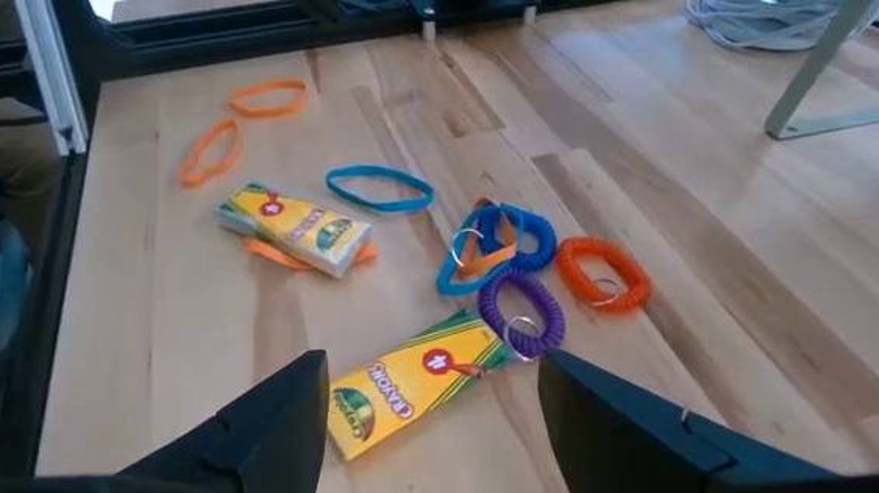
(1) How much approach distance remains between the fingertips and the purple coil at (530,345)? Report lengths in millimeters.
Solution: 135 millimeters.
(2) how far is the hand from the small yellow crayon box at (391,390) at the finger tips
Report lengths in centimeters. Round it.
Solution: 13 centimeters.
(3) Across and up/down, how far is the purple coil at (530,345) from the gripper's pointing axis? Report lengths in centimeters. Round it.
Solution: Right: 6 centimeters; down: 7 centimeters.
